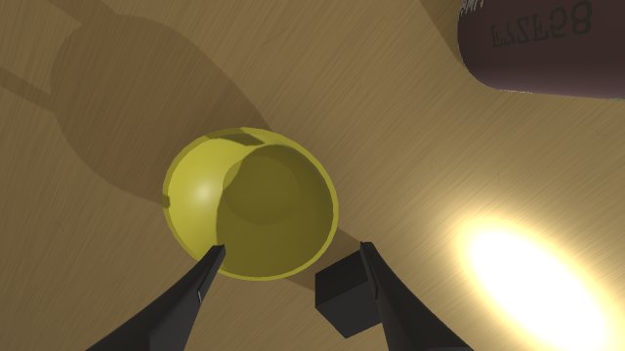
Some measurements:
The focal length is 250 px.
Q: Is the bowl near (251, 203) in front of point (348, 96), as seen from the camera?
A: No
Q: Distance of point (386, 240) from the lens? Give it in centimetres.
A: Approximately 18.5 cm.
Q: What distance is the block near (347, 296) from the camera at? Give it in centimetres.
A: About 16.5 cm from the camera.
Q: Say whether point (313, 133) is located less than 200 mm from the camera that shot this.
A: Yes
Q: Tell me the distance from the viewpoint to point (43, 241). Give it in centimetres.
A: Point (43, 241) sits about 18.7 cm away.
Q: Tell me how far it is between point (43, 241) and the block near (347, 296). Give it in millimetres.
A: Just about 229 mm.
